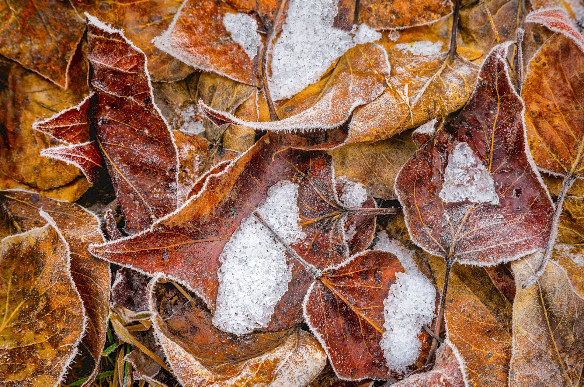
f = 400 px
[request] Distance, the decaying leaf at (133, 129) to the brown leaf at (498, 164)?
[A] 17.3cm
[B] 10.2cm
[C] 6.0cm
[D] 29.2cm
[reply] B
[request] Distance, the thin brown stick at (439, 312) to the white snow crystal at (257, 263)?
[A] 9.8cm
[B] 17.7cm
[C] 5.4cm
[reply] C
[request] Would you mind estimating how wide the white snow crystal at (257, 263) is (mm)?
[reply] 21mm
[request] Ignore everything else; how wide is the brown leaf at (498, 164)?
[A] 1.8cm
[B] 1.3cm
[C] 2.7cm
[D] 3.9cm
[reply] D
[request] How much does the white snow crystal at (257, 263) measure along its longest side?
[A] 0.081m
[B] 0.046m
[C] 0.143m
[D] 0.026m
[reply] B
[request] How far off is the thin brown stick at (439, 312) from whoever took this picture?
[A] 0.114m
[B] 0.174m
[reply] A
